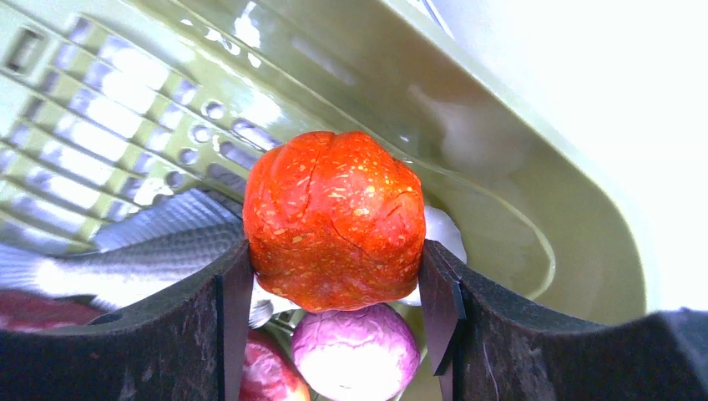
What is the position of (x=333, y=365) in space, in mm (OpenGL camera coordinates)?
(-13, -88, -196)

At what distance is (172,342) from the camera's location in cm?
7.4

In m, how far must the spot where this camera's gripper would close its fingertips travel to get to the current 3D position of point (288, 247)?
0.03

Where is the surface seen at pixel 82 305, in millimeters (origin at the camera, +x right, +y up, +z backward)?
(-151, -56, -197)

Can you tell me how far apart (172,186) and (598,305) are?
227mm

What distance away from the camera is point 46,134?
195 millimetres

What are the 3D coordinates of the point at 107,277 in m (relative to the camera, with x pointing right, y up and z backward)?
(-0.135, -0.041, -0.194)

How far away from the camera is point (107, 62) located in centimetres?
19.6

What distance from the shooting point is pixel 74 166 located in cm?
20.1

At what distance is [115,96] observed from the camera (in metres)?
0.20

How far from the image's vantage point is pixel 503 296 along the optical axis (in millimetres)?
86

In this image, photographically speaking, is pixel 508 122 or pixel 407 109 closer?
pixel 508 122

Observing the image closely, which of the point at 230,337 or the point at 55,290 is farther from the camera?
the point at 55,290

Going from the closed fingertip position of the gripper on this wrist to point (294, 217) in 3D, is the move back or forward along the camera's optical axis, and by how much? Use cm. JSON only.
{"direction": "back", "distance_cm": 3.2}

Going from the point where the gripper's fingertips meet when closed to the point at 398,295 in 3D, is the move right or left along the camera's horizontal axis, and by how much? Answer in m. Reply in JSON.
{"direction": "right", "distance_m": 0.023}

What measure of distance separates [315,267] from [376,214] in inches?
1.18

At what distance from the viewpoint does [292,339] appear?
0.22 meters

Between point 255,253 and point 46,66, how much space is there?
169 millimetres

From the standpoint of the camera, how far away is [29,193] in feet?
0.65

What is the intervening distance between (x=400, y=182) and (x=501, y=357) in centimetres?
7.1

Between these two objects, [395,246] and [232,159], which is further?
[232,159]

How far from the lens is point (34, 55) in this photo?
18.8 cm

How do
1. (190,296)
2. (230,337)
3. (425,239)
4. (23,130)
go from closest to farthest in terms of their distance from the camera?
(190,296) → (230,337) → (425,239) → (23,130)

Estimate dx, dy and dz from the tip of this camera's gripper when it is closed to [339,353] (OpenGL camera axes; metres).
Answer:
(-0.002, -0.063, -0.045)

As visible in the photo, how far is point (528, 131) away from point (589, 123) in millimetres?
260

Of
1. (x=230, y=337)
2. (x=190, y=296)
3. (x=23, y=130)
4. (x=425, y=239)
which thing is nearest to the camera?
(x=190, y=296)

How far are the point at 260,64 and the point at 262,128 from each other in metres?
0.04
